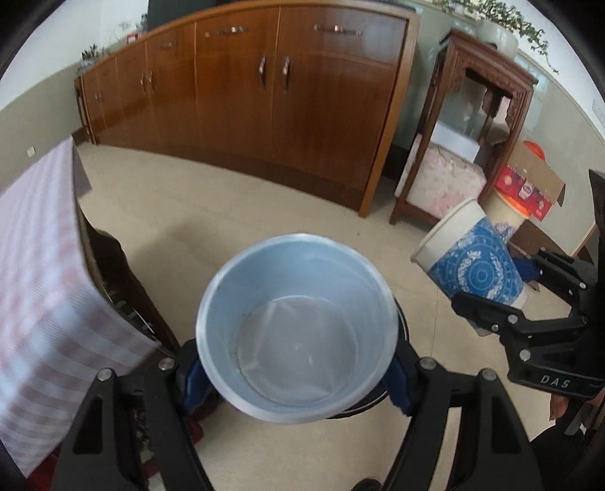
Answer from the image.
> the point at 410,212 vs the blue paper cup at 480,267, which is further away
point at 410,212
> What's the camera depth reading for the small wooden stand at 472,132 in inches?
27.8
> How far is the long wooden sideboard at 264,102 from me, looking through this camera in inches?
26.5
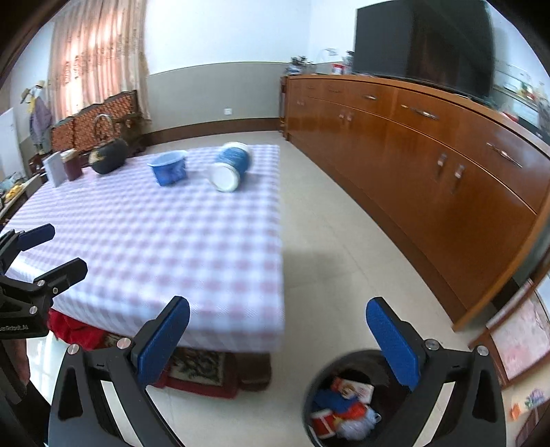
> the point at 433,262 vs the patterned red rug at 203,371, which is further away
point at 433,262
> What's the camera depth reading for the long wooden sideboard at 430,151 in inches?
24.3
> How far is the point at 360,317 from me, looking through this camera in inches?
25.8
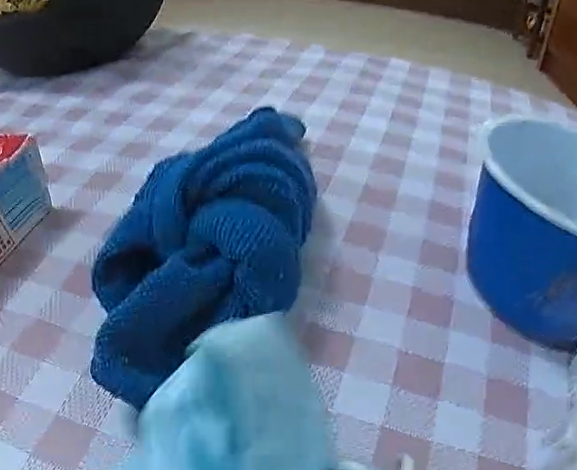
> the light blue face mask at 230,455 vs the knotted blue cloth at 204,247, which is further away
knotted blue cloth
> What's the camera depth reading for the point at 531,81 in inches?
71.2
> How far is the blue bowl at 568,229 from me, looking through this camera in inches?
5.3
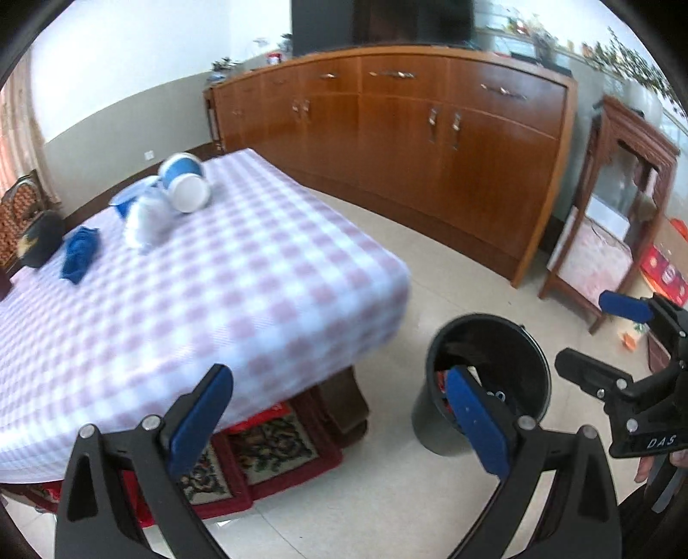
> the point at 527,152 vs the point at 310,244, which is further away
point at 527,152
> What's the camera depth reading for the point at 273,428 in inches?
17.1
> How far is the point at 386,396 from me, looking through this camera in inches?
22.6
